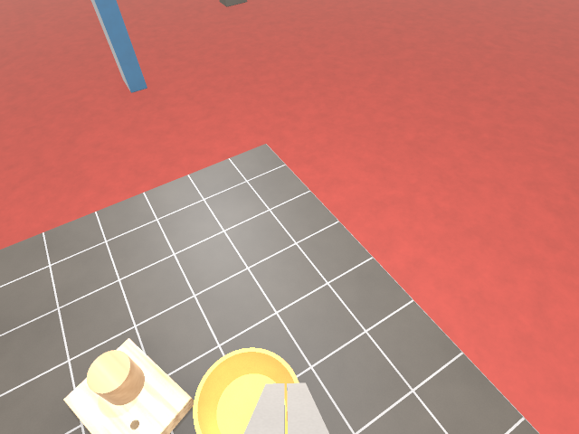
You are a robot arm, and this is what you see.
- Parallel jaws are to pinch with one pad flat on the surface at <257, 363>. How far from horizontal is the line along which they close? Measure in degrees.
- 24°
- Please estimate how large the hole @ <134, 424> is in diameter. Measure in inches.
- 0.2 inches
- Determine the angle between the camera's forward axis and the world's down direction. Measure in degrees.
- 41°
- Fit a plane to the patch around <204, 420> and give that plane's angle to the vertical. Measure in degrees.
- 21°
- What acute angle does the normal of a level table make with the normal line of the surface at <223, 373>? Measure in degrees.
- 67°
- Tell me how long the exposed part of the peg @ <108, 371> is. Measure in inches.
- 1.1 inches
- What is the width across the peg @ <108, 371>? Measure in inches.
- 1.1 inches
